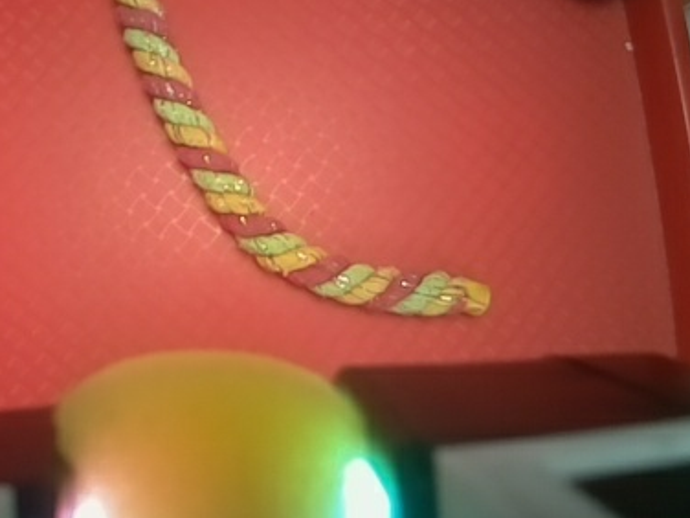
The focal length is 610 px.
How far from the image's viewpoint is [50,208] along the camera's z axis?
0.731 ft

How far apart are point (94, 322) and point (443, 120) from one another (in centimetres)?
16.3

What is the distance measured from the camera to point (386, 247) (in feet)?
0.822

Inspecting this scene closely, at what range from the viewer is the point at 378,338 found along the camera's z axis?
0.816ft

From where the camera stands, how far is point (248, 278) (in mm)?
238

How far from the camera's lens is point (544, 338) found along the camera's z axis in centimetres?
26.4

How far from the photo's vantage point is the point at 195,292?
23.4 centimetres

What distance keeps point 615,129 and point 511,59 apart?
2.11 inches

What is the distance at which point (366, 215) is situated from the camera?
0.249m

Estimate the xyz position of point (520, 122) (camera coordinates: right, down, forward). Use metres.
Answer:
(0.073, -0.057, 0.264)

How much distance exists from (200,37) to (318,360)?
139 millimetres

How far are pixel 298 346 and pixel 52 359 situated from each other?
0.097 m

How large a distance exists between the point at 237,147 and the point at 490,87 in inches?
4.28

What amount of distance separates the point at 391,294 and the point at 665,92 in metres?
0.145

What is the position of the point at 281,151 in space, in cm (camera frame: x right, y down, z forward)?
(-2.5, -4.3, 24.3)

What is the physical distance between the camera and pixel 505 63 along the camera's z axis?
0.264 meters

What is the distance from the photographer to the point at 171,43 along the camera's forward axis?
0.750 feet

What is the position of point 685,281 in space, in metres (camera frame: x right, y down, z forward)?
(0.141, 0.009, 0.271)
